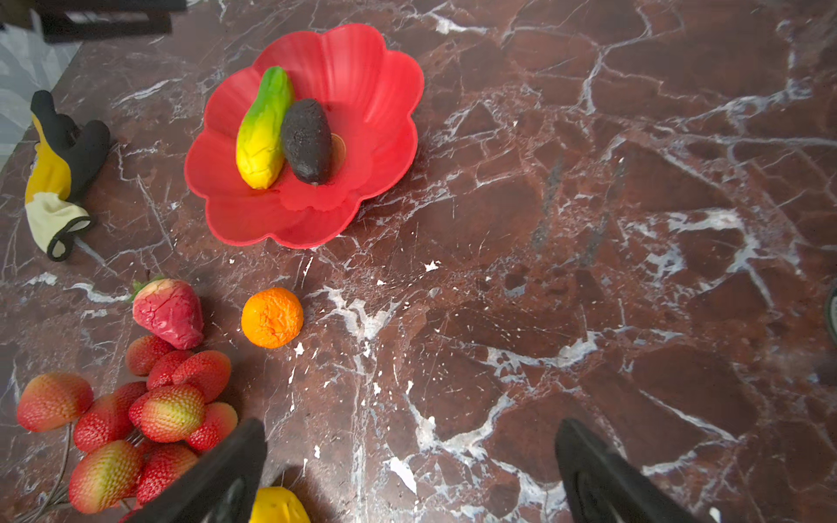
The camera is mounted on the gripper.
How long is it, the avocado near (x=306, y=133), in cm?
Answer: close to 8.4 cm
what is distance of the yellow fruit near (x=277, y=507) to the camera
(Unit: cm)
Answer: 21.5 cm, roughly.
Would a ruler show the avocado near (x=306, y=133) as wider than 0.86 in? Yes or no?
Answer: yes
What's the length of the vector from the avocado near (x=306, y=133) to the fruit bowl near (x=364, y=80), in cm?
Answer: The distance is about 9.7 cm.
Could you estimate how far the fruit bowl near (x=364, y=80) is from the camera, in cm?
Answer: I'd say 33.4 cm.
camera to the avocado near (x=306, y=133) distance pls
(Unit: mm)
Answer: It's 295 mm away.
